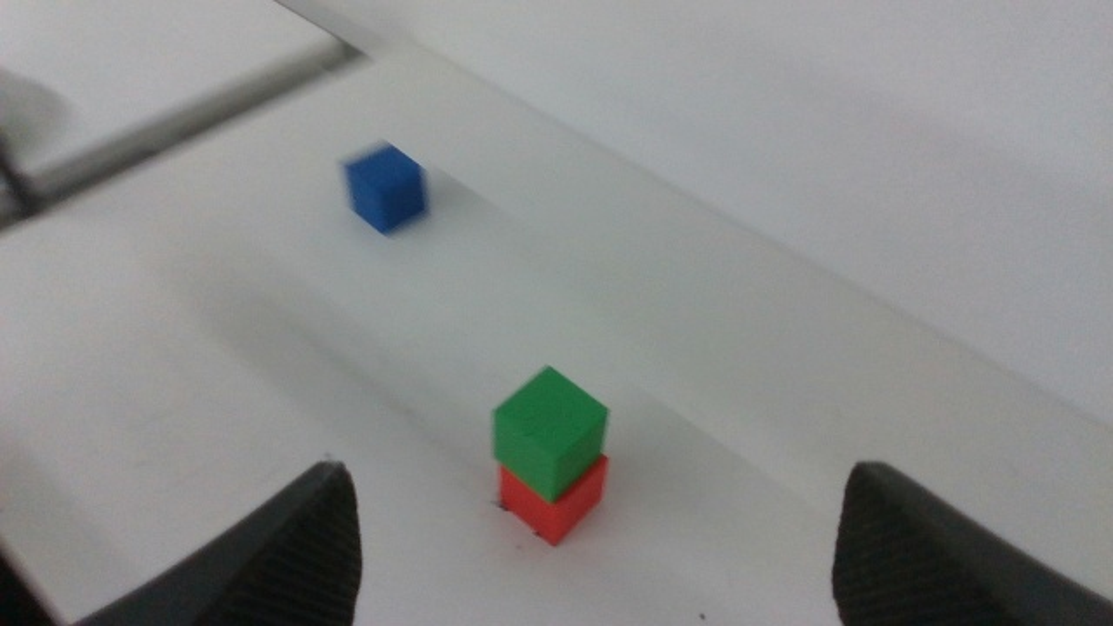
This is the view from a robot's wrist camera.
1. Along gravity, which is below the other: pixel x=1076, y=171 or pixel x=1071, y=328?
The one that's lower is pixel x=1071, y=328.
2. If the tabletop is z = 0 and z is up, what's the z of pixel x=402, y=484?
Pixel x=402, y=484 is 0 cm above the tabletop.
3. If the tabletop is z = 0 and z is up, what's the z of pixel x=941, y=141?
Measured up from the tabletop, pixel x=941, y=141 is at 16 cm.
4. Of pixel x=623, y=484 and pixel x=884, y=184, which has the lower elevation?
Of pixel x=623, y=484 and pixel x=884, y=184, pixel x=623, y=484 is lower.
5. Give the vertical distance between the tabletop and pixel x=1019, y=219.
Measured up from the tabletop, pixel x=1019, y=219 is at 13 cm.
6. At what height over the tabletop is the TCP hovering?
The fingertips are 38 cm off the tabletop.
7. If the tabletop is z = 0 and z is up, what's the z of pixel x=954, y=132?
Relative to the tabletop, the height of pixel x=954, y=132 is 17 cm.
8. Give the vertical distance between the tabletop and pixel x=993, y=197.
Relative to the tabletop, the height of pixel x=993, y=197 is 14 cm.
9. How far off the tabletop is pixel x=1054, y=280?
Measured up from the tabletop, pixel x=1054, y=280 is at 10 cm.
